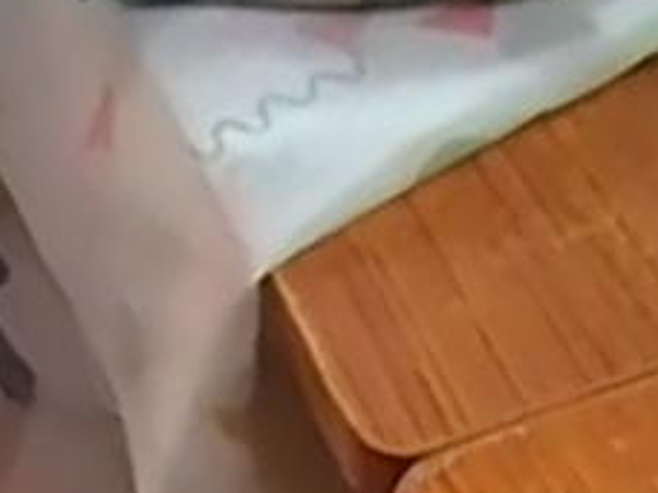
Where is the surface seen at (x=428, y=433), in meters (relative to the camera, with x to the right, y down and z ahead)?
(0.027, 0.050, 0.501)

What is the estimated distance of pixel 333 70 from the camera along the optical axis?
1.954 feet

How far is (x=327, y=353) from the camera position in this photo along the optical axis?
522 millimetres

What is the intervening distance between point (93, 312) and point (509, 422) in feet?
0.649

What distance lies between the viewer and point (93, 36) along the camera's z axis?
64.0 cm

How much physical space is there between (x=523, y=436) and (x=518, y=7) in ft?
0.537

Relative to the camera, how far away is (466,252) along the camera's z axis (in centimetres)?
54.3

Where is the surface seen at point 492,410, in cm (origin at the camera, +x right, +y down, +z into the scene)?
(4.4, 4.5, 50.7)

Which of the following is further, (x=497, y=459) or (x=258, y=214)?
(x=258, y=214)

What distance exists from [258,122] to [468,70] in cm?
6.9

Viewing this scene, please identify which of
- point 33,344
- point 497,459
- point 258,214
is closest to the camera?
point 497,459

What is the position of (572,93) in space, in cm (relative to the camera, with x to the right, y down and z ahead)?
(7.7, -4.8, 58.2)

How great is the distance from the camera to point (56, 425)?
3.901ft

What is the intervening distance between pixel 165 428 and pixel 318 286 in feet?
0.249

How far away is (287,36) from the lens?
1.978 feet

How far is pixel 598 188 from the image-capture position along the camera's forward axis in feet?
1.831

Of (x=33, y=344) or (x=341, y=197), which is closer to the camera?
(x=341, y=197)

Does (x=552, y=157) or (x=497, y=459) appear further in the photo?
(x=552, y=157)

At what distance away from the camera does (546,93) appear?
58.1 cm

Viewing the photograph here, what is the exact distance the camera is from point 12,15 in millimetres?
708

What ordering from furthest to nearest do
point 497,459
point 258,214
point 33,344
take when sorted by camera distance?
point 33,344
point 258,214
point 497,459

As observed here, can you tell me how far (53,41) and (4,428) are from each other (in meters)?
0.590

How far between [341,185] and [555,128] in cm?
6.9
